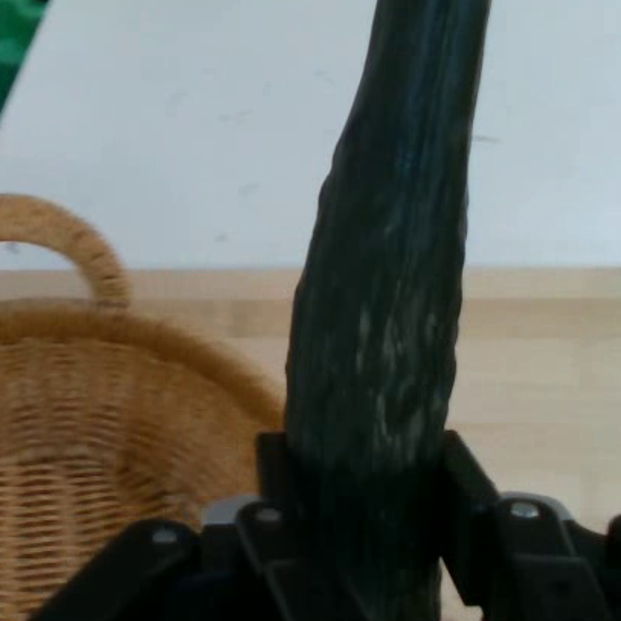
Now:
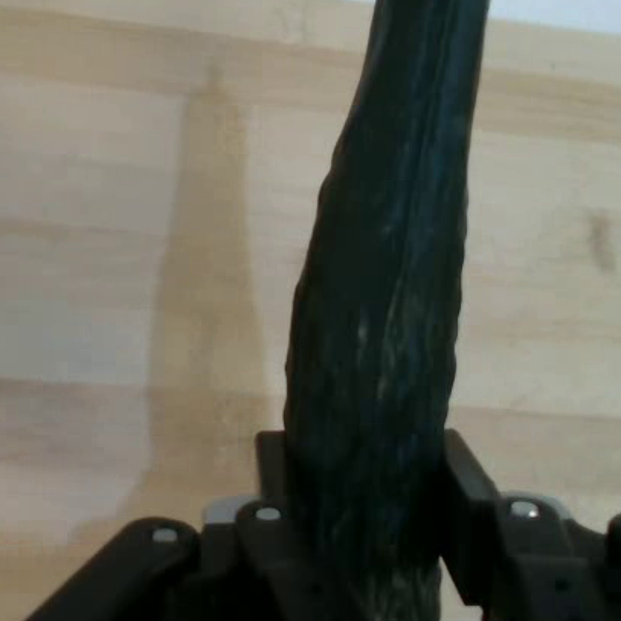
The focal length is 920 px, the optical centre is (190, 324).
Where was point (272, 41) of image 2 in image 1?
[597, 291]
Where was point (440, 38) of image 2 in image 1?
moved
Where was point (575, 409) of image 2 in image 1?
out of view
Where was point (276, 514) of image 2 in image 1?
on the gripper
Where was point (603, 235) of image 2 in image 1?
out of view
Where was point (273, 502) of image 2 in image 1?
on the gripper
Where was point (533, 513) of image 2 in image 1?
on the gripper
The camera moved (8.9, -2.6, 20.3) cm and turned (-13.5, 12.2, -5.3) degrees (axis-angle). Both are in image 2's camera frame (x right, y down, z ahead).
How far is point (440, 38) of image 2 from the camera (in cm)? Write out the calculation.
Same point in image 1: it moved, so can't triangulate
Depth by eye ≈ 15.2 cm
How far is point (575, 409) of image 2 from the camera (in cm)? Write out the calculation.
Same point in image 1: out of view, so can't triangulate
Depth by eye ≈ 29.6 cm
